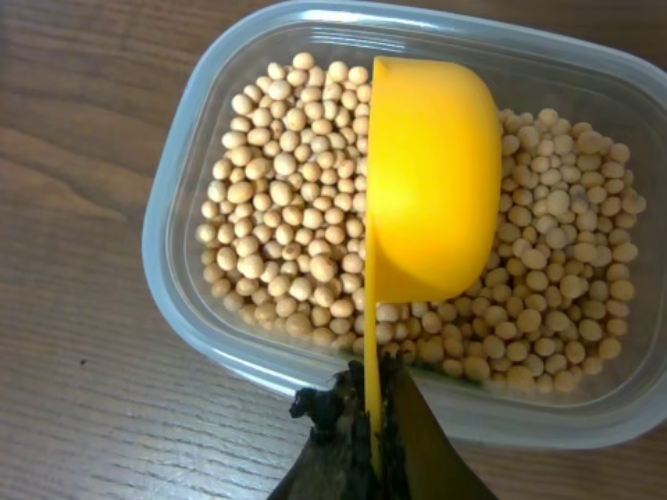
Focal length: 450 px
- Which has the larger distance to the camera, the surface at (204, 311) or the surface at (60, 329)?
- It would be the surface at (60, 329).
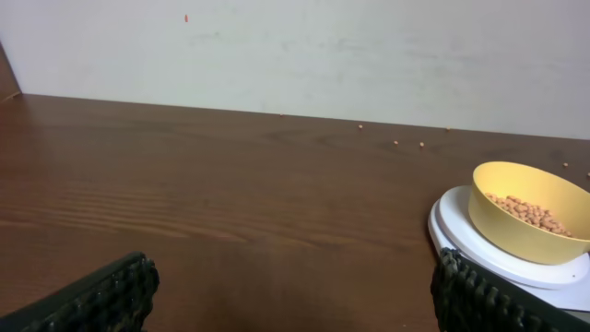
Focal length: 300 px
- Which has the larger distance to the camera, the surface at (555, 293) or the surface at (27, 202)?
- It would be the surface at (27, 202).
